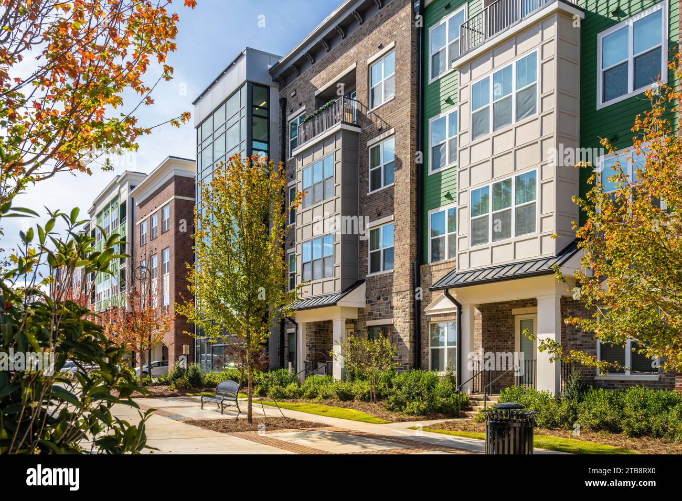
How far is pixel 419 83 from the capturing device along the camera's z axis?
77.9 feet

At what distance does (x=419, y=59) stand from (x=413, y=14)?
71.3 inches

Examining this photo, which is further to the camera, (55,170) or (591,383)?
(591,383)

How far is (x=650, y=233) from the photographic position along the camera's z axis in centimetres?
1025

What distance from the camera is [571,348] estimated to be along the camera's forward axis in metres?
16.4

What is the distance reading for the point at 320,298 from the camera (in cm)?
2647

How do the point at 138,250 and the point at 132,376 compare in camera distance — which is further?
the point at 138,250

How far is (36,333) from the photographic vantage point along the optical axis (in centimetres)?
365

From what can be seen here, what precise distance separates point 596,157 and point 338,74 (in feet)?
48.4

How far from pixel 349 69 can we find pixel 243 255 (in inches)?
530

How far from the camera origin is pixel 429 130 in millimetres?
23281

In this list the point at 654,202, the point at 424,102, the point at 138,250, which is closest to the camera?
the point at 654,202

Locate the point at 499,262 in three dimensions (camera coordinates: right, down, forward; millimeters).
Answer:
(4567, 356, 17984)

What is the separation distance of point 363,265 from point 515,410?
16.5m

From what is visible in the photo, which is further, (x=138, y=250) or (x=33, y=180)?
(x=138, y=250)

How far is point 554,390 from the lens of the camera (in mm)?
15711

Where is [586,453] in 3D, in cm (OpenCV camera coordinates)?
(455, 376, 1152)

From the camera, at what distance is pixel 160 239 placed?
47.7 meters

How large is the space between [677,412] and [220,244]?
1154cm

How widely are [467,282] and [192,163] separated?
32.2m

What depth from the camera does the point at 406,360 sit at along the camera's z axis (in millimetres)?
22422

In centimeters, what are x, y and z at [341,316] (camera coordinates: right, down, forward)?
(3, 268, 2536)

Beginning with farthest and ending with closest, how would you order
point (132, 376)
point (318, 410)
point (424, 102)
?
point (424, 102) → point (318, 410) → point (132, 376)
